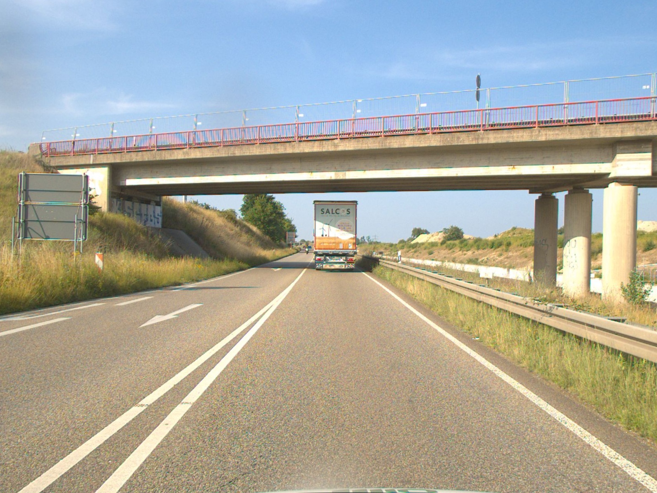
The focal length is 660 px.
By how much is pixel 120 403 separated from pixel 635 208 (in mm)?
26537

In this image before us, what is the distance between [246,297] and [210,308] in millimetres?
3364

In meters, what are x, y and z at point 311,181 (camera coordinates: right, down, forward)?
(-0.98, -3.61, 38.94)

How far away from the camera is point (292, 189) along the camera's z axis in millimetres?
45270

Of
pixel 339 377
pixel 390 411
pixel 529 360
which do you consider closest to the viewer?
pixel 390 411

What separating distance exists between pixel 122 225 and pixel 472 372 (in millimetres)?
32574

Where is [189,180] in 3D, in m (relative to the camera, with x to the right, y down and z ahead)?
(-8.44, -3.83, 40.43)

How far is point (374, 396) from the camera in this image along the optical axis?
6872mm

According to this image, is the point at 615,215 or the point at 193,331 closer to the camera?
the point at 193,331

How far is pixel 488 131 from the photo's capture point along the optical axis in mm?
30052

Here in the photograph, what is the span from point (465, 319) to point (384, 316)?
2.55 meters

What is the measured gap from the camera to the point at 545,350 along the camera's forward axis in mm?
8628

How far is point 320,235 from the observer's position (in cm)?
3854

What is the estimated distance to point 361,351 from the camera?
32.4 ft

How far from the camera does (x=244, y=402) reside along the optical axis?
21.6ft

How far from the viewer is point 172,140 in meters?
39.5

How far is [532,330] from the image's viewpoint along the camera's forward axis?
10046 mm

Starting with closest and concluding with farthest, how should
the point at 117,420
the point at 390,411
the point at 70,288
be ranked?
1. the point at 117,420
2. the point at 390,411
3. the point at 70,288

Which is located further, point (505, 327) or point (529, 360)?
point (505, 327)

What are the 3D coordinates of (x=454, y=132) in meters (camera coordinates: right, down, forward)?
(5.96, -5.13, 31.08)

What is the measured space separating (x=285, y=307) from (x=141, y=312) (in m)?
3.58

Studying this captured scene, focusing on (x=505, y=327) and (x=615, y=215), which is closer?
(x=505, y=327)

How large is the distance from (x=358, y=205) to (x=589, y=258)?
1314cm
